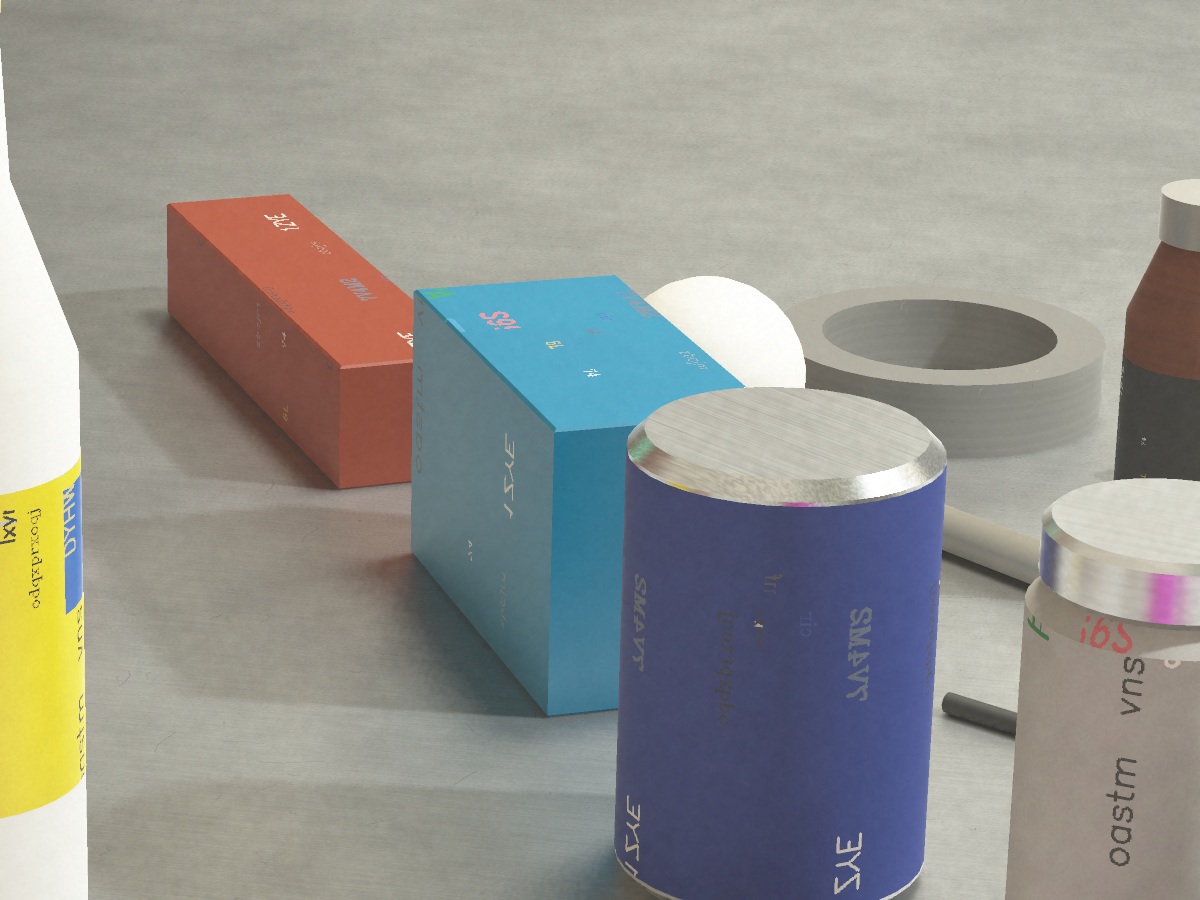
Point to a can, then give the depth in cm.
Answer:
(777,646), 89.3 cm

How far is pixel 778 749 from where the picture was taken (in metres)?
0.901

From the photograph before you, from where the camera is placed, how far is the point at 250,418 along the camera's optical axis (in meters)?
1.256

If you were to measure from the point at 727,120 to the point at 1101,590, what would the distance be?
81.7 cm

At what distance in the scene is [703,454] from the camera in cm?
89.9

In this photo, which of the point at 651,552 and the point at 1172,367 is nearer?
the point at 651,552

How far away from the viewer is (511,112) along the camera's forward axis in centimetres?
163.4

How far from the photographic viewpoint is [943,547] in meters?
1.154

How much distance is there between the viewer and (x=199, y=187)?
151.2cm

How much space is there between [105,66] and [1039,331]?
0.544m

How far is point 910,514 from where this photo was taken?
89.5 cm

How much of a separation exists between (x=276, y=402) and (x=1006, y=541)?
0.248 meters

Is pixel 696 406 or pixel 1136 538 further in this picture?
pixel 696 406

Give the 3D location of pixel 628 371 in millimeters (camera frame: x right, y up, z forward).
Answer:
(8, 21, 1053)

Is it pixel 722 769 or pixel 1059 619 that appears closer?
pixel 1059 619

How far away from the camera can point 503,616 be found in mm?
1063

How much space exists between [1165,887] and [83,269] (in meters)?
0.657

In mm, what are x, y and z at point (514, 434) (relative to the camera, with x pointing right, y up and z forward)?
(-22, 4, 1040)
